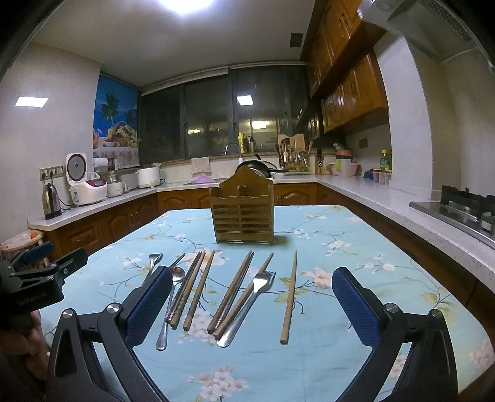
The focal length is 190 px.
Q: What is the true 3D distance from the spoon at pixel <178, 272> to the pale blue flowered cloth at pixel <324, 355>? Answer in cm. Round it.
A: 26 centimeters or so.
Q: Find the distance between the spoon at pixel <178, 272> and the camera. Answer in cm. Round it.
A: 30 centimeters or so.
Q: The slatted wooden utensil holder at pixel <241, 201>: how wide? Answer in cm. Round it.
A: About 14 centimeters.
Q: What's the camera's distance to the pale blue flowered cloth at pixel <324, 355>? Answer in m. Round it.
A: Close to 0.14 meters.
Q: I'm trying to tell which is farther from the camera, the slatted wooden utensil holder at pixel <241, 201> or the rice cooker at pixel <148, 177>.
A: The rice cooker is further away.
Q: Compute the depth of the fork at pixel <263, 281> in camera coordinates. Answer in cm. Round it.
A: It's roughly 28 centimeters from the lens.
